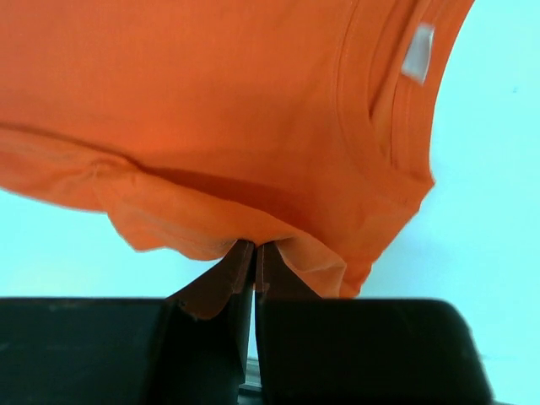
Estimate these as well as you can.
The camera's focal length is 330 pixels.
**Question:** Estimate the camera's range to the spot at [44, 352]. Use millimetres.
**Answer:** Approx. 32 mm.

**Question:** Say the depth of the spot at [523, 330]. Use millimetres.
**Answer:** Approx. 304 mm.

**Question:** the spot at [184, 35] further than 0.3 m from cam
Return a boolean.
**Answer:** False

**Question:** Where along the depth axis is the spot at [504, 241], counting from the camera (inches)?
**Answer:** Approx. 10.4 in.

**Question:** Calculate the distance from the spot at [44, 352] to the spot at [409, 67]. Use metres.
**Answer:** Approx. 0.222 m.

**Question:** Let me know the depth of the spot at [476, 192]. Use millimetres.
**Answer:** Approx. 245 mm.

